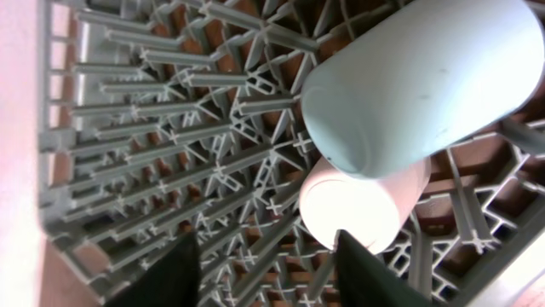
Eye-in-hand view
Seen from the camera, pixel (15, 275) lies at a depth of 67 cm.
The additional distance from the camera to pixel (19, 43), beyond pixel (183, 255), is 32 cm.
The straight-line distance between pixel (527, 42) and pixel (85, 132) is 46 cm.
